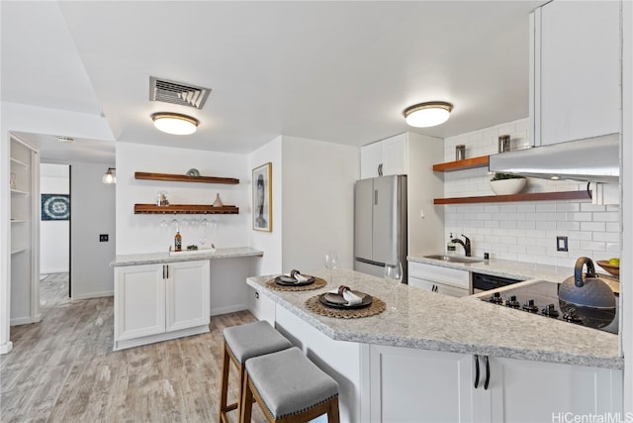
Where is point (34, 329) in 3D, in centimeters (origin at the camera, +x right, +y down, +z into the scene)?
(-335, 140, 346)

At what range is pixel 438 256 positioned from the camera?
3.29m

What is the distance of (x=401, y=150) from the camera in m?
3.27

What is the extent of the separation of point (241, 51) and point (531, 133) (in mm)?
1498

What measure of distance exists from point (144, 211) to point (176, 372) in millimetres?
1885

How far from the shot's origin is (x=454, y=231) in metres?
3.42

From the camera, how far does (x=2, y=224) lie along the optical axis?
288 centimetres

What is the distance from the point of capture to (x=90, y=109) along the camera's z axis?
10.1 feet

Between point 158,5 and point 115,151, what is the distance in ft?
10.7

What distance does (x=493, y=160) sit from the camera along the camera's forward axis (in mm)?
1312

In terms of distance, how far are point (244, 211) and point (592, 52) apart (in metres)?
3.87

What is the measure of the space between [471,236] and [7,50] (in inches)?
166

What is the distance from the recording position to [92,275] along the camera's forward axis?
4.79 metres

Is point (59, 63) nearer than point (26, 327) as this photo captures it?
Yes

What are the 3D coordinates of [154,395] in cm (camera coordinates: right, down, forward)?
(-124, 141, 223)

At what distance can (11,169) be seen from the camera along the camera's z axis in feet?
10.8

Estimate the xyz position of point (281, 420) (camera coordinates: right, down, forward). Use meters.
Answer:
(-0.14, 0.86, 1.19)

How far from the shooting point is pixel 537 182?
8.92ft

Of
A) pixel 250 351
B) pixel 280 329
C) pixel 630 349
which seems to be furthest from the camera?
pixel 280 329

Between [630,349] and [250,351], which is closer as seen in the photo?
[630,349]

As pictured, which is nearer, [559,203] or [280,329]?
[280,329]

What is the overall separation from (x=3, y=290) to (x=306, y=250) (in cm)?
305

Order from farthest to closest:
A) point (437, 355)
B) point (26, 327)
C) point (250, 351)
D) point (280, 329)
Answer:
point (26, 327)
point (280, 329)
point (250, 351)
point (437, 355)
